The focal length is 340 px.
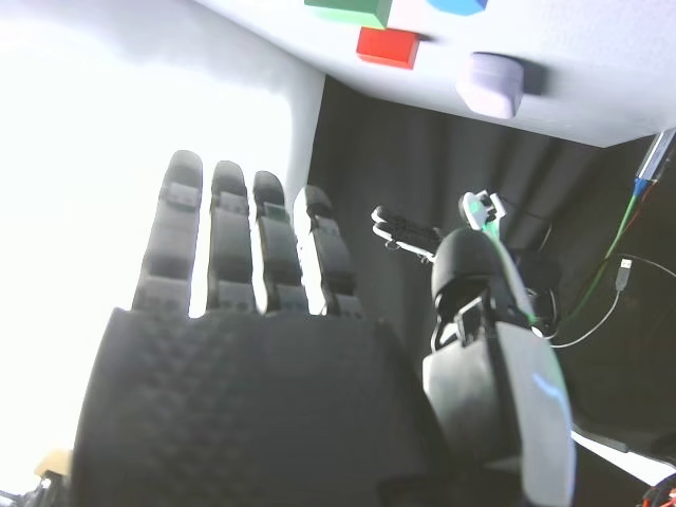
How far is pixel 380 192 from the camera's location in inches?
34.05

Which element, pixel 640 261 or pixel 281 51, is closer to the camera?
pixel 281 51

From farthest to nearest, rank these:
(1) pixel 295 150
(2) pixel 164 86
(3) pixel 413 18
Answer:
(1) pixel 295 150, (2) pixel 164 86, (3) pixel 413 18

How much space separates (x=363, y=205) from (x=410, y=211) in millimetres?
120

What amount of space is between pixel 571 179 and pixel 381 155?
0.48 metres

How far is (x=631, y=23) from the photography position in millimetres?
220

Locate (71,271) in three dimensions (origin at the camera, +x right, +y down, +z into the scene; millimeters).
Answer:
(-372, 0, 450)

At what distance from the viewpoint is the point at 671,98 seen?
0.35 meters

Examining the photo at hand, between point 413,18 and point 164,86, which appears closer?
point 413,18

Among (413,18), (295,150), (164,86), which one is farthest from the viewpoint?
(295,150)

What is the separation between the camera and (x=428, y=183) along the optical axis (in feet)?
2.79

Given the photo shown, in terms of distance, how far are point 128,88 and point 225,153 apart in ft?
0.56

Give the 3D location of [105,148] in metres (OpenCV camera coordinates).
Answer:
(-0.315, -0.166, 0.437)

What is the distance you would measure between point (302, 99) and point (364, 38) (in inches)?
11.75

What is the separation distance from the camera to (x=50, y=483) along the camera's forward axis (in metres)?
0.28

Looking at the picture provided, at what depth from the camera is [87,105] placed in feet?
1.33

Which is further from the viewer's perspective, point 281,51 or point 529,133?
point 529,133

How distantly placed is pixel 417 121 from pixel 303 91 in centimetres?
32.4

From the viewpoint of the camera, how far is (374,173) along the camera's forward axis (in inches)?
33.82

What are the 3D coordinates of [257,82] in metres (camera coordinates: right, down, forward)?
(-0.141, -0.324, 0.565)

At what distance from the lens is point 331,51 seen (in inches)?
20.20

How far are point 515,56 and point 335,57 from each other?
0.30 metres

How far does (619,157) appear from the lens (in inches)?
30.23
